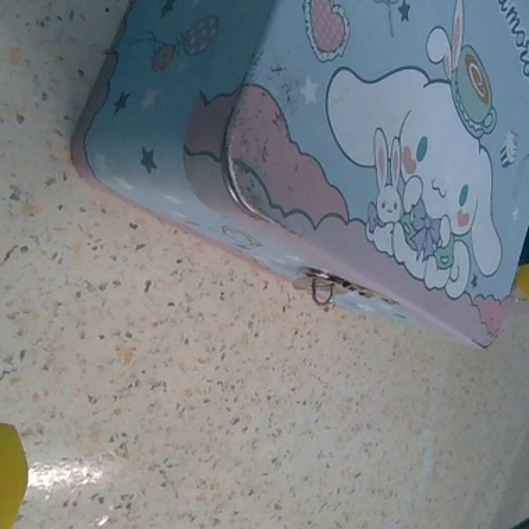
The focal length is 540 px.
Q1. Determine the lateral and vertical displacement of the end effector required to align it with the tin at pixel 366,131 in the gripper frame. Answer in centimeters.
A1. right: 2.0 centimeters; up: 3.7 centimeters

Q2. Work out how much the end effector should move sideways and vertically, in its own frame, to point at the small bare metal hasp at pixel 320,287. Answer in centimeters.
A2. right: 1.1 centimeters; down: 2.7 centimeters

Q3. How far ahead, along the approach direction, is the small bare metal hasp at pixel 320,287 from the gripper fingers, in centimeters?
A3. 10.2 centimeters

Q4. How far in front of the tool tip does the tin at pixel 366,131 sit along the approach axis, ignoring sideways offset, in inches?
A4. 3.0 inches

